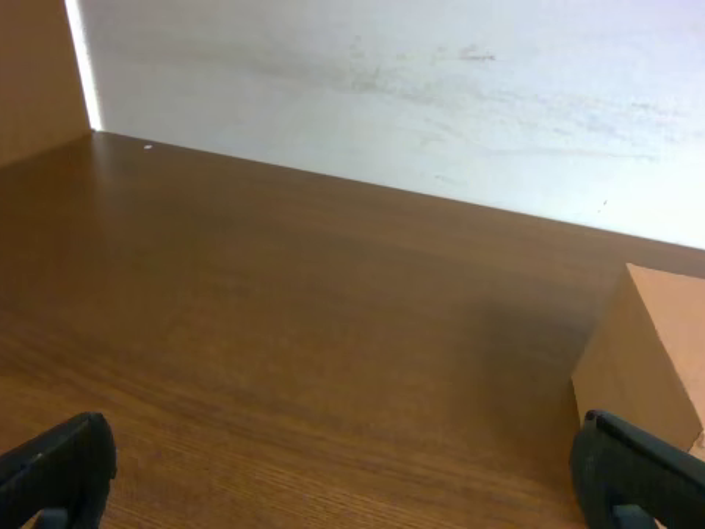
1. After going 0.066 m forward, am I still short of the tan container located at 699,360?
yes
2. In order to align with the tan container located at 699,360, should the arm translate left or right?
right
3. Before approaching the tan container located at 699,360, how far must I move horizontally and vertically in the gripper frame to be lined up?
right 0.166 m and down 0.067 m
